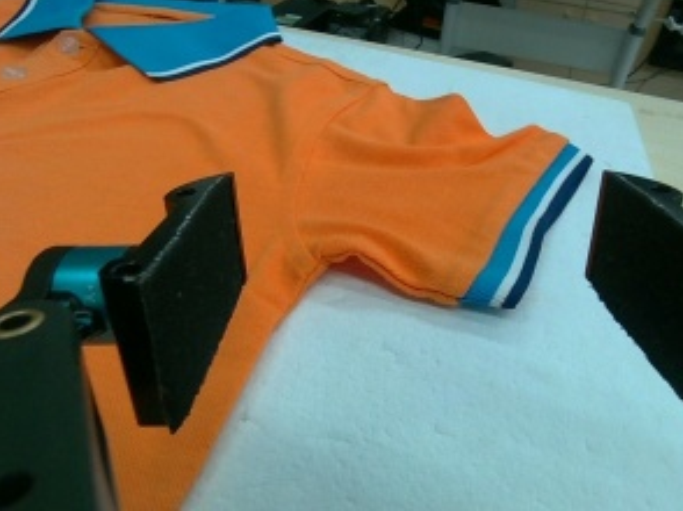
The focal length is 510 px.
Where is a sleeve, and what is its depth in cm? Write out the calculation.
Pixel: (433, 200)
Edge pixels: (317, 150), (542, 236)
Apparent span = sqrt((542 - 317)^2 + (236 - 150)^2) = 241 px
Actual span: about 11.5 cm
Depth = focal length * actual span / apparent span = 510 * 11.5 / 241 = 24.3 cm
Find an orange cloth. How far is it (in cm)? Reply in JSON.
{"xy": [42, 145], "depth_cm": 23.2}
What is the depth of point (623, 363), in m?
0.169
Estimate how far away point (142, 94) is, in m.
0.284
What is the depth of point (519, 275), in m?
0.188
